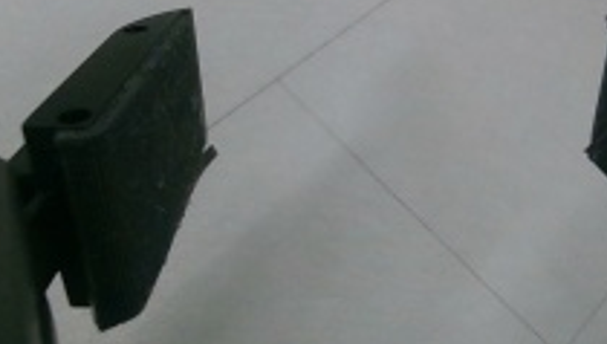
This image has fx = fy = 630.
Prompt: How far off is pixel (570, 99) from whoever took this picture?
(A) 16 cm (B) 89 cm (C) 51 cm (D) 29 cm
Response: A

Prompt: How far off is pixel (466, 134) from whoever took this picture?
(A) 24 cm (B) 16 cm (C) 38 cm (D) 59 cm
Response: B

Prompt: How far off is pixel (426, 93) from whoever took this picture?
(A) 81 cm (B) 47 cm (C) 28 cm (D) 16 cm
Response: D

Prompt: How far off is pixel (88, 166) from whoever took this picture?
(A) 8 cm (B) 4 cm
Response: A

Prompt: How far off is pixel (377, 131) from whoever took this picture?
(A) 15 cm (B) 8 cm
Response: A

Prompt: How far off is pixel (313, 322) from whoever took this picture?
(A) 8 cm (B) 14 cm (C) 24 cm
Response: B

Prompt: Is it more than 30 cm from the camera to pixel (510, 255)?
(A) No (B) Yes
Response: A

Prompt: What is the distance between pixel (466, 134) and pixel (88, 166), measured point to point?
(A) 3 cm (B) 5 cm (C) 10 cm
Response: C

